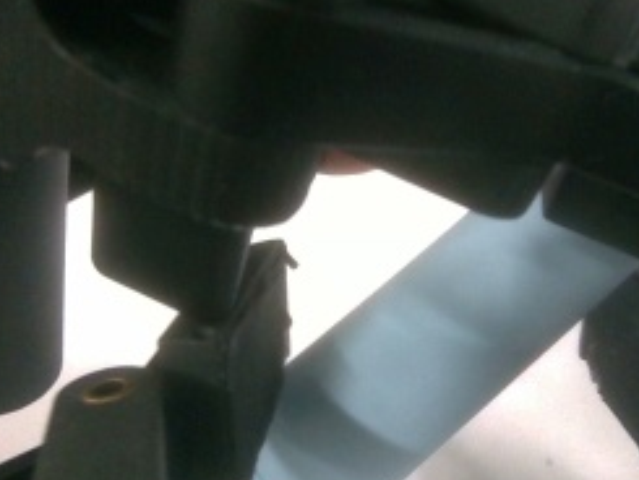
Input: Distance of point 363,92 relative to point 400,66, in millimeters? No need to be exact. Leave out the unit.
Output: 2
Input: Using depth, how far is point 134,350 from point 530,288, in millimeters? No need to be exact. Leave out the unit.
Output: 203
Input: Which of point 400,66 and point 43,254 is at the front, depth-wise?
Output: point 400,66
Input: Find the distance between point 585,476 and the camera. Answer in millimeters. No need to be exact. Leave out the unit.
Output: 125
Input: I need to know: is point 134,350 over 130 millimeters from the camera?
Output: yes
